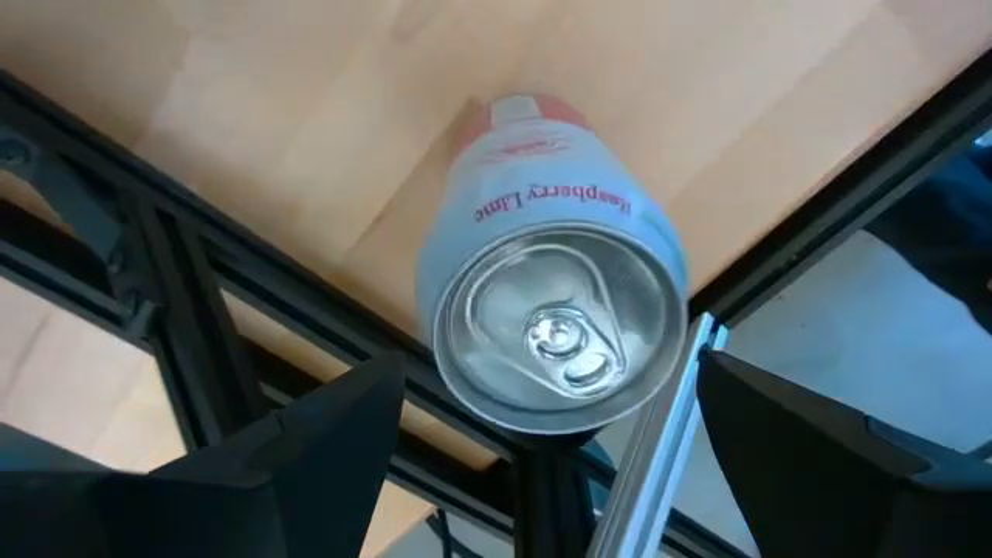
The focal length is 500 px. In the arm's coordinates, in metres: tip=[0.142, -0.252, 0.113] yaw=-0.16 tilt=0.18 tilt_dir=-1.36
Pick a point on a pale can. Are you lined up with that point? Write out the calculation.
Pale can: pixel (551, 279)
Where the gripper would land: (540, 343)
Error right in the picture ≈ 0.003 m
Error up in the picture ≈ 0.015 m
Picture right, in the arm's axes = (cos(yaw), sin(yaw)) = (cos(-0.16), sin(-0.16)) = (0.987, -0.159)
Picture up, in the arm's axes = (-sin(yaw), cos(yaw)) = (0.159, 0.987)
Move = error right × picture right + error up × picture up = 0.003 × (0.987, -0.159) + 0.015 × (0.159, 0.987) = (0.005, 0.014) m
Target = tip + move = (0.142, -0.252) + (0.005, 0.014) = (0.147, -0.238) m
Length of the move = √(0.005² + 0.014²) = 0.015 m
Lined up (within 0.02 m)? 0.015 < 0.02, so yes
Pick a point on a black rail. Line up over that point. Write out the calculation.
Black rail: pixel (186, 310)
Where the gripper would land: (540, 343)
Error right in the picture ≈ -0.118 m
Error up in the picture ≈ -0.025 m, ignoring height (the point only appears above the landing spot because of the viewpoint)
Picture right, in the arm's axes = (cos(yaw), sin(yaw)) = (cos(-0.16), sin(-0.16)) = (0.987, -0.159)
Picture up, in the arm's axes = (-sin(yaw), cos(yaw)) = (0.159, 0.987)
Move = error right × picture right + error up × picture up = -0.118 × (0.987, -0.159) + (-0.025) × (0.159, 0.987) = (-0.120, -0.006) m
Target = tip + move = (0.142, -0.252) + (-0.120, -0.006) = (0.022, -0.258) m
Length of the move = √((-0.120)² + (-0.006)²) = 0.120 m
Lined up already (within 0.02 m)? 0.120 ≥ 0.02, so no
